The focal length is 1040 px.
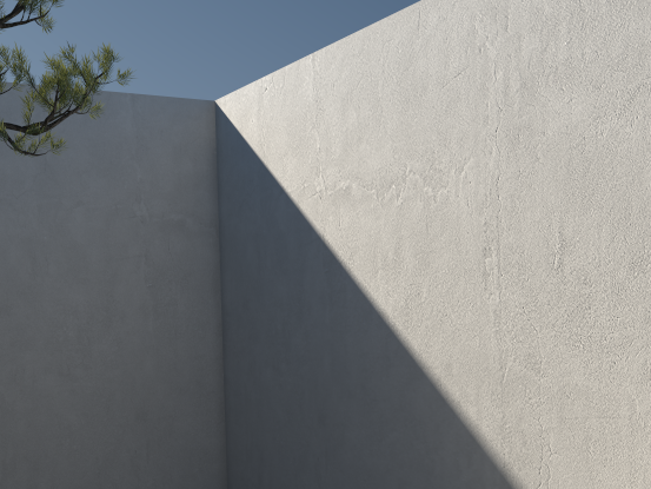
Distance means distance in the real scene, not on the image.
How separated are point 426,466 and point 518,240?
127 centimetres

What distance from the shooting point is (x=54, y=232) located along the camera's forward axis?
6.59 metres

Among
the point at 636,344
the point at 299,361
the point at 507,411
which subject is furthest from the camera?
the point at 299,361

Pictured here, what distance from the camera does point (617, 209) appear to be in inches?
170

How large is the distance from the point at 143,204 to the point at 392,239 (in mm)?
2099

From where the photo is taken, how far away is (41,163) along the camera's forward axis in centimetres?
659

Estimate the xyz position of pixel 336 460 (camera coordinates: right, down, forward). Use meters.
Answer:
(0.07, 1.24, 5.94)

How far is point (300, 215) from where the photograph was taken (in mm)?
6328

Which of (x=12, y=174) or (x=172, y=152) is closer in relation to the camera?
(x=12, y=174)

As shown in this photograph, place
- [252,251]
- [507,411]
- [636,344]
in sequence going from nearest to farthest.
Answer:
[636,344], [507,411], [252,251]

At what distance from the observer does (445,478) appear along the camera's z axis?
16.8 ft

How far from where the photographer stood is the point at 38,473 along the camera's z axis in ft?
20.9

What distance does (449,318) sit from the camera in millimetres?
5147

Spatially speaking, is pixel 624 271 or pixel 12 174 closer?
pixel 624 271

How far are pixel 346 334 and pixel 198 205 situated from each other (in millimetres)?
1787

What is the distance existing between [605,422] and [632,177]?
38.5 inches

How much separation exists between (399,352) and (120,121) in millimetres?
2631

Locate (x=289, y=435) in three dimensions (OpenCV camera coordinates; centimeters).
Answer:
(-22, 118, 638)

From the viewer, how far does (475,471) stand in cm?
494

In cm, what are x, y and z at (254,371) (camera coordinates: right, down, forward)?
(-46, 82, 677)

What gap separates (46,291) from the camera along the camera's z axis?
21.4 ft

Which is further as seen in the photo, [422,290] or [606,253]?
[422,290]

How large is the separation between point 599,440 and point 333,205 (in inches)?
89.3
